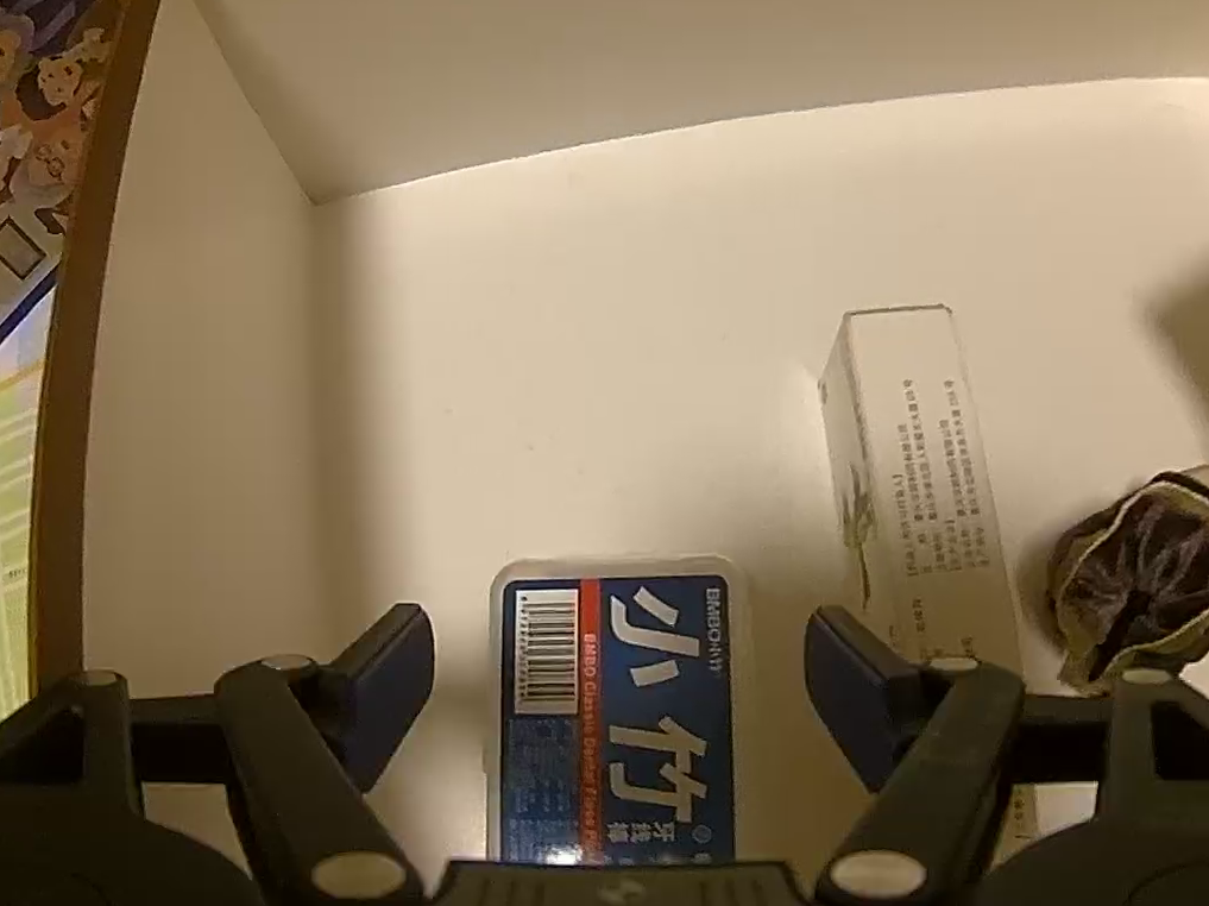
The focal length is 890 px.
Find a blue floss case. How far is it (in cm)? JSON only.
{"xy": [616, 712], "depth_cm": 17.5}
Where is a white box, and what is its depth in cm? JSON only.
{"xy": [762, 46], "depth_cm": 24.1}
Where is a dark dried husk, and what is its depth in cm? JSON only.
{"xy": [1154, 582], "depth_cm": 16.3}
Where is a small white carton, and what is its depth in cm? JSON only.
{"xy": [917, 463], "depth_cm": 18.4}
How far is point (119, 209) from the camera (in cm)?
14.3
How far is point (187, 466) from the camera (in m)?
0.155
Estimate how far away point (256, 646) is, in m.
0.167
